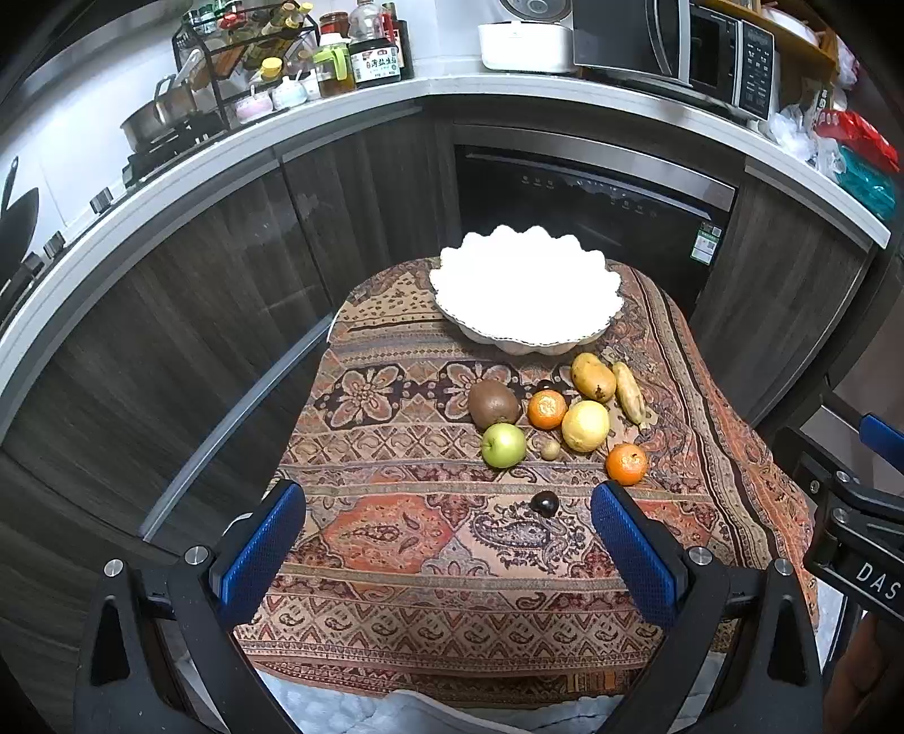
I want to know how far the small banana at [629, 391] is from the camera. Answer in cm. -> 38.8
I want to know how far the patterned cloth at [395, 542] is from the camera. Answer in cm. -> 32.7
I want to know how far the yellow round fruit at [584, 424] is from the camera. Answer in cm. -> 34.4
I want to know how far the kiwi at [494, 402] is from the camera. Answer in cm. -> 37.6
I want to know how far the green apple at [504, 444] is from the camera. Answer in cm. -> 34.7
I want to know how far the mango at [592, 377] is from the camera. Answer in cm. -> 39.7
